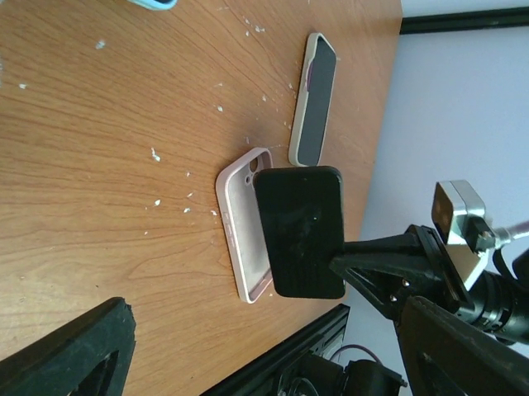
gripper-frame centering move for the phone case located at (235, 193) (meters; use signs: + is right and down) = -0.027, 0.045
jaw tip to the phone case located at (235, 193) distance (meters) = 0.199
